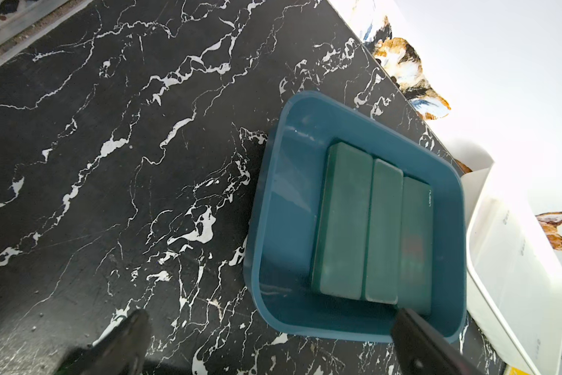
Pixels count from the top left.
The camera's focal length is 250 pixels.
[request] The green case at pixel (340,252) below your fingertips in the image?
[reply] no
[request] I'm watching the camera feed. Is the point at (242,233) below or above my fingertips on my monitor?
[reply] above
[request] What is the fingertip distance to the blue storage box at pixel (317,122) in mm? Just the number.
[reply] 280
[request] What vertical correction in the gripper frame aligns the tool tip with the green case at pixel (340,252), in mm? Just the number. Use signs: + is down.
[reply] 140
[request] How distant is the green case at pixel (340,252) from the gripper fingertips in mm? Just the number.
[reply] 253
